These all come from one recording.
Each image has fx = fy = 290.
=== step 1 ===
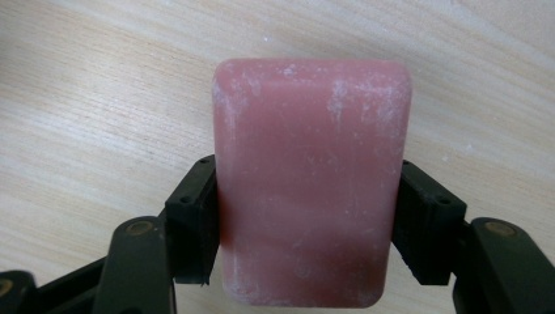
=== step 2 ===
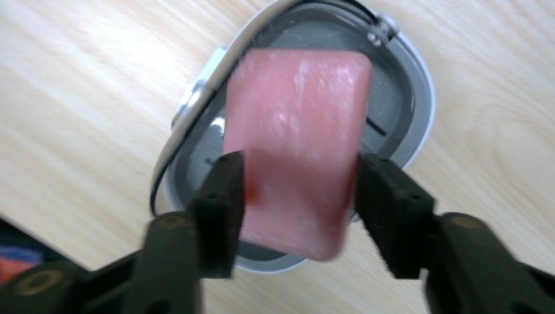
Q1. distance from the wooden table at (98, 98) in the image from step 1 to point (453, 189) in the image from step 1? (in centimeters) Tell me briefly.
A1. My estimate is 16.1 centimetres.

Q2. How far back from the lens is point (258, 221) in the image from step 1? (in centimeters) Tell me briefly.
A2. Close to 7.7 centimetres.

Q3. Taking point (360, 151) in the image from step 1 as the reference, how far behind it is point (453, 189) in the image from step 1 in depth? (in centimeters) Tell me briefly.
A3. I'd say 5.4 centimetres.

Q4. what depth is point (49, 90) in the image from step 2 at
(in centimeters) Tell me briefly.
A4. About 17.1 centimetres.

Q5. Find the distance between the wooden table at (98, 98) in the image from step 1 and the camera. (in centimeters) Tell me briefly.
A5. Estimated at 12.3 centimetres.

